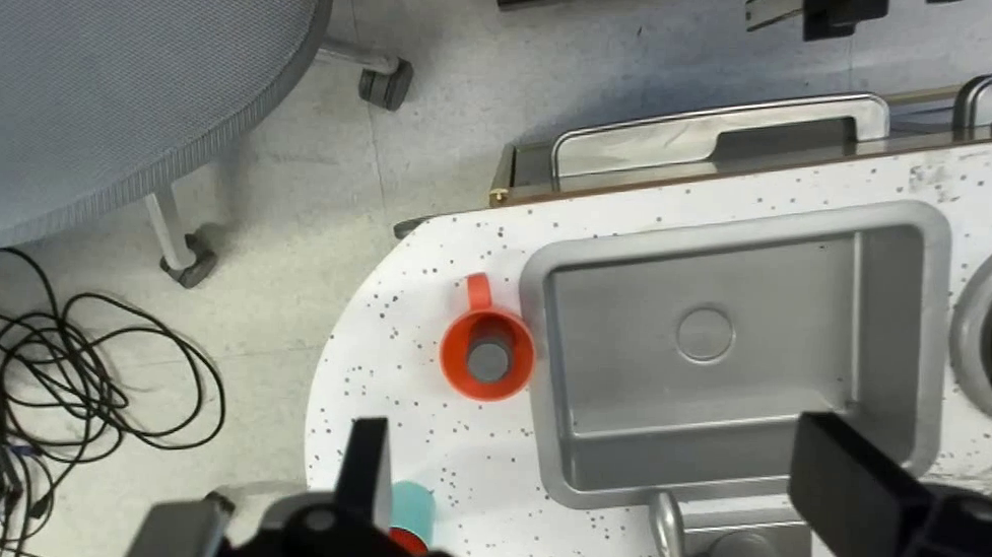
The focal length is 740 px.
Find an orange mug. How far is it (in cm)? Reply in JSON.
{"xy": [489, 353], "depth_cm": 41.7}
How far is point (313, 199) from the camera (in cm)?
101.5
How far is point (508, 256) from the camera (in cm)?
45.9
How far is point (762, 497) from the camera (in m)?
0.483
